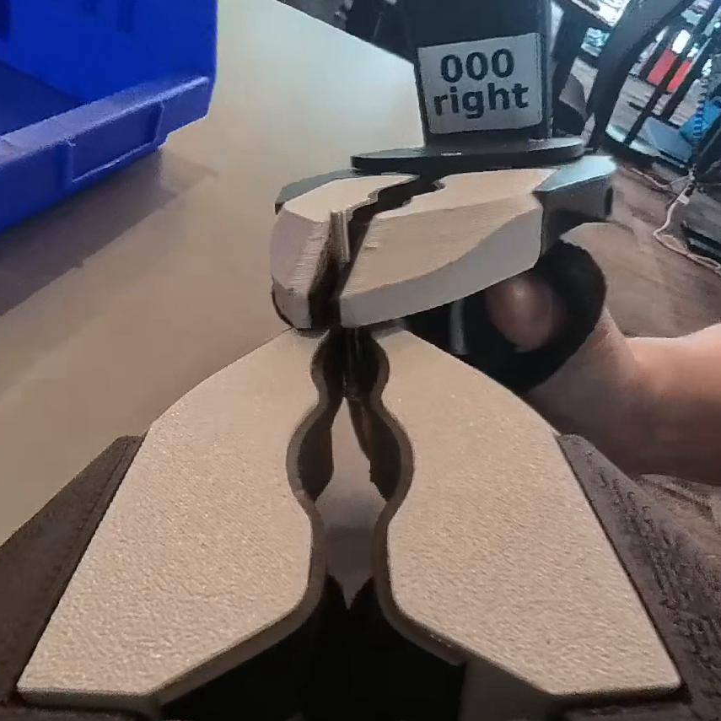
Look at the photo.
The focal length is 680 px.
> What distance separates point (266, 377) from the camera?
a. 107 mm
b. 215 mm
a
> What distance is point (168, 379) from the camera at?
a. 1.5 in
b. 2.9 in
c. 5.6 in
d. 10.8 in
d
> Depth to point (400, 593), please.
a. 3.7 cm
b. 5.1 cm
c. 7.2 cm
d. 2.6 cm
c
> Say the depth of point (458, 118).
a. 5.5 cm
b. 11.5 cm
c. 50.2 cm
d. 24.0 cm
d
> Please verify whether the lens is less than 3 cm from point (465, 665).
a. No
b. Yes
a
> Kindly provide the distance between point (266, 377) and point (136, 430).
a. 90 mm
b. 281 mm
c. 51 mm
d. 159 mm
d
